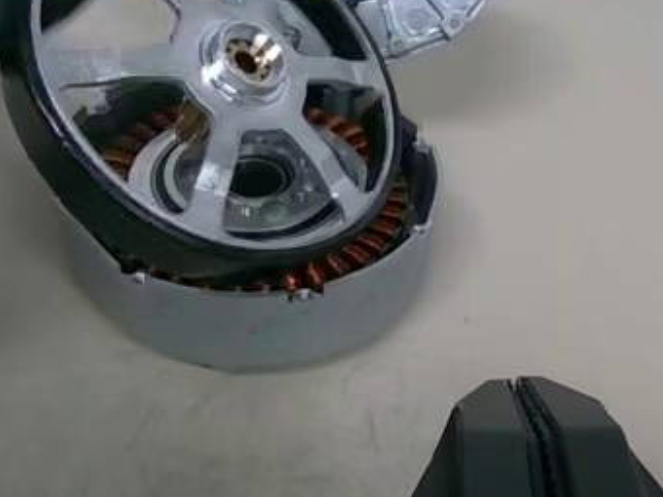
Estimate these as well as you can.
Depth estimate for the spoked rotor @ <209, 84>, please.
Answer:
Around 0.189 m.
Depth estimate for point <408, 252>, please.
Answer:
Around 0.184 m.
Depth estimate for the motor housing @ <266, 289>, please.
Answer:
Around 0.175 m.
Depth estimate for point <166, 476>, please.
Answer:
Around 0.165 m.
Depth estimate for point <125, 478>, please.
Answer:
Around 0.164 m.
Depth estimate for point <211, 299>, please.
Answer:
Around 0.169 m.
